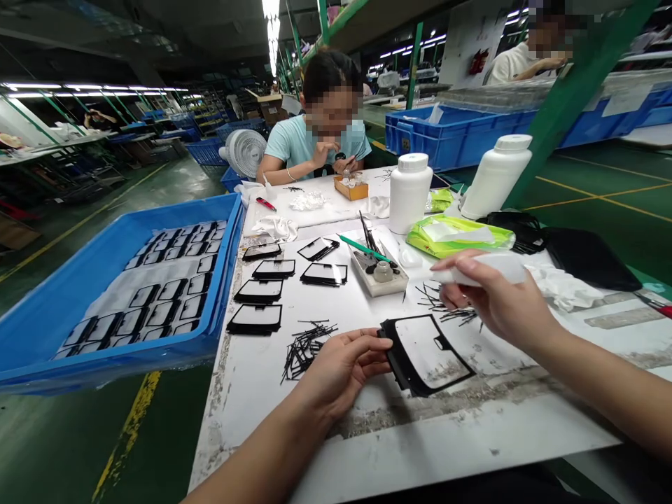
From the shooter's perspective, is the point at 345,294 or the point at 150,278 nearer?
the point at 345,294

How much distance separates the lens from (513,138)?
35.3cm

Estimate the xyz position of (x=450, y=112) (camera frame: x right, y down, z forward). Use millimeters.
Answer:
(448, -724, 874)

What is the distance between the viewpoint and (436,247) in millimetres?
383

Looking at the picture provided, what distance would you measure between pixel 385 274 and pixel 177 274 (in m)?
0.620

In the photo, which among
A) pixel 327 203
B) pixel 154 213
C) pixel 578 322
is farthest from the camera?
pixel 154 213

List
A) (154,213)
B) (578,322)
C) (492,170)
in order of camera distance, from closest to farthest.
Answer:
(578,322), (492,170), (154,213)

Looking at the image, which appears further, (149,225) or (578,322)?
(149,225)

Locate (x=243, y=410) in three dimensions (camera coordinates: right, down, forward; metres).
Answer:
(-0.107, 0.241, 0.254)

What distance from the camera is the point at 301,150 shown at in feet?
2.807

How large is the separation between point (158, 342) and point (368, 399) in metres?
0.346

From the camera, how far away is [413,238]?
1.379ft

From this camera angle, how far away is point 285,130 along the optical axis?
80.4 centimetres

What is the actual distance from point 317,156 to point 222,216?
0.482 metres

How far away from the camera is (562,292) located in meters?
0.298

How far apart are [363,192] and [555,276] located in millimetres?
463

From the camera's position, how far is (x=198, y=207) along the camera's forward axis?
0.844m

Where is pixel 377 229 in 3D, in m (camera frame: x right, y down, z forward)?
(0.093, -0.067, 0.502)

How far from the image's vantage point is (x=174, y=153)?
14.117 feet

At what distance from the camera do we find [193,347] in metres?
0.386

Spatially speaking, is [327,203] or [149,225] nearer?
[327,203]

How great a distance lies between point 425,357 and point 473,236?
0.234 metres

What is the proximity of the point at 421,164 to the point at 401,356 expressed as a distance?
35.1cm
